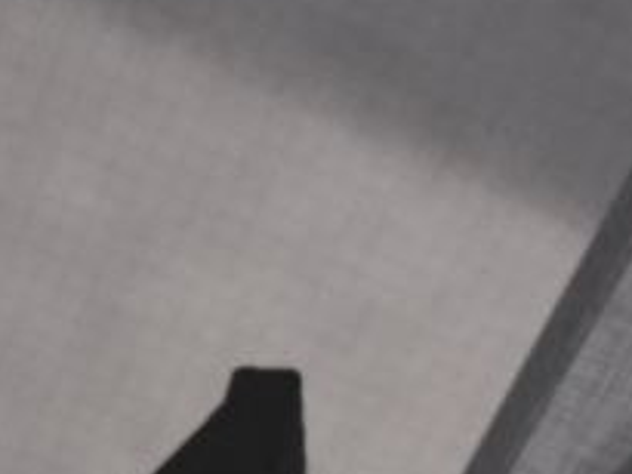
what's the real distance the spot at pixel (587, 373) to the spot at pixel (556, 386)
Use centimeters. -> About 0.7 centimeters.
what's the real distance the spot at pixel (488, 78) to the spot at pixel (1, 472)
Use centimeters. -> About 48.2 centimeters.
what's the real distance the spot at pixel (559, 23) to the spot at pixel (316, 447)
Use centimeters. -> About 37.5 centimeters.
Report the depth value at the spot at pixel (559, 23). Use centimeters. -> I'd say 89.0 centimeters.
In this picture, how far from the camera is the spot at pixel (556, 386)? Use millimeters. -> It's about 284 millimeters away.
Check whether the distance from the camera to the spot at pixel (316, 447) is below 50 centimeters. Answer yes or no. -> no
